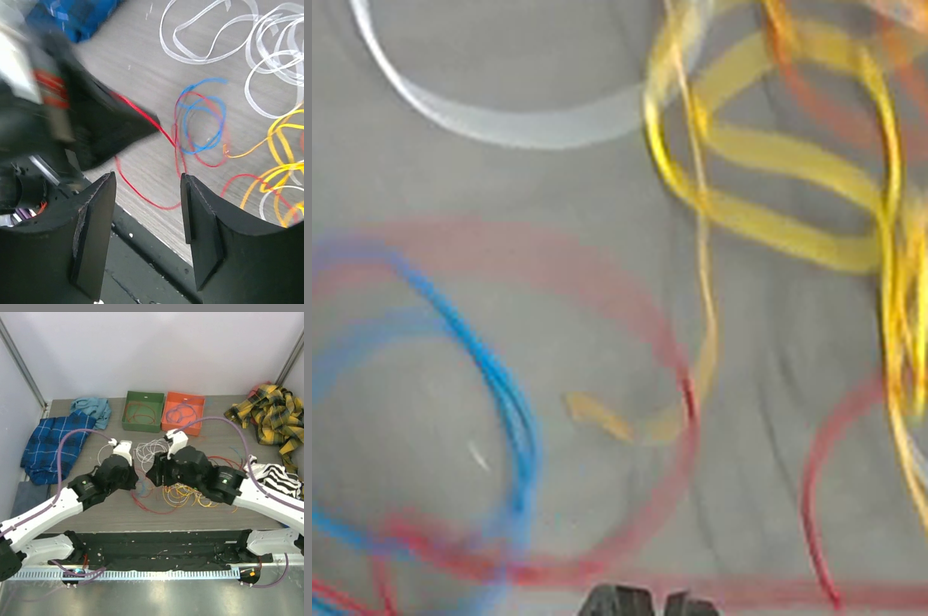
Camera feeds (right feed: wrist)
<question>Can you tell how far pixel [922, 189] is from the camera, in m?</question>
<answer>Its depth is about 0.339 m.</answer>
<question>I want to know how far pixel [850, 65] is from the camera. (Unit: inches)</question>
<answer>Maybe 13.4 in.</answer>
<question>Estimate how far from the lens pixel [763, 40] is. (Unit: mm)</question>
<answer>I'd estimate 335 mm.</answer>
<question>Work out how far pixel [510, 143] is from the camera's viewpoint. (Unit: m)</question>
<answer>Around 0.315 m.</answer>
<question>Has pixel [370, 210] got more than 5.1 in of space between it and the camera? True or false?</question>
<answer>True.</answer>
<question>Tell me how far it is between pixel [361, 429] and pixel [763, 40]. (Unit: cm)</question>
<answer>Somewhere around 15.0 cm.</answer>
